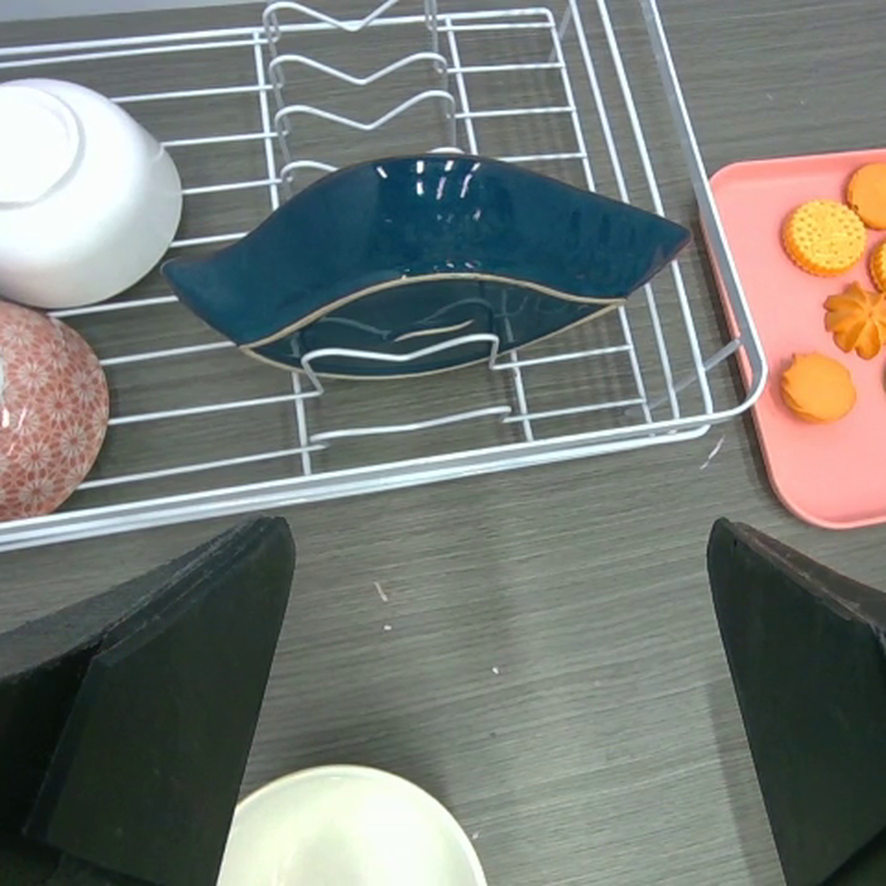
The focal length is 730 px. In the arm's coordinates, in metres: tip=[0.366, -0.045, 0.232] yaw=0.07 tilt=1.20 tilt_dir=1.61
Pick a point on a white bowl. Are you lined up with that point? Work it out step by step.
White bowl: at (52, 189)
Spot straight below the gripper: (471, 624)
Gap right in the image: about -0.185 m
Gap up in the image: about 0.175 m
Image right, in the arm's axes = (cos(yaw), sin(yaw)) = (cos(0.07), sin(0.07)) = (0.998, 0.070)
Image up, in the arm's axes = (-sin(yaw), cos(yaw)) = (-0.070, 0.998)
Move = gap right * image right + gap up * image up = -0.185 * (0.998, 0.070) + 0.175 * (-0.070, 0.998) = (-0.197, 0.162) m
New position = tip + move = (0.366, -0.045) + (-0.197, 0.162) = (0.169, 0.117) m
Distance to move = sqrt((-0.197)^2 + 0.162^2) = 0.255 m
Lined up (within 0.02 m)? 0.255 >= 0.02, so no
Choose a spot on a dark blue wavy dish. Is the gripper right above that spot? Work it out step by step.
Dark blue wavy dish: at (399, 257)
Spot straight below the gripper: (471, 624)
Gap right in the image: about -0.030 m
Gap up in the image: about 0.113 m
Image right, in the arm's axes = (cos(yaw), sin(yaw)) = (cos(0.07), sin(0.07)) = (0.998, 0.070)
Image up, in the arm's axes = (-sin(yaw), cos(yaw)) = (-0.070, 0.998)
Move = gap right * image right + gap up * image up = -0.030 * (0.998, 0.070) + 0.113 * (-0.070, 0.998) = (-0.038, 0.111) m
New position = tip + move = (0.366, -0.045) + (-0.038, 0.111) = (0.328, 0.066) m
Distance to move = sqrt((-0.038)^2 + 0.111^2) = 0.117 m
Lined up (within 0.02 m)? 0.117 >= 0.02, so no
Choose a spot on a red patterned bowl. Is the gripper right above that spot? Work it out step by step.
Red patterned bowl: at (15, 386)
Spot straight below the gripper: (471, 624)
Gap right in the image: about -0.191 m
Gap up in the image: about 0.090 m
Image right, in the arm's axes = (cos(yaw), sin(yaw)) = (cos(0.07), sin(0.07)) = (0.998, 0.070)
Image up, in the arm's axes = (-sin(yaw), cos(yaw)) = (-0.070, 0.998)
Move = gap right * image right + gap up * image up = -0.191 * (0.998, 0.070) + 0.090 * (-0.070, 0.998) = (-0.197, 0.076) m
New position = tip + move = (0.366, -0.045) + (-0.197, 0.076) = (0.169, 0.031) m
Distance to move = sqrt((-0.197)^2 + 0.076^2) = 0.211 m
Lined up (within 0.02 m)? 0.211 >= 0.02, so no
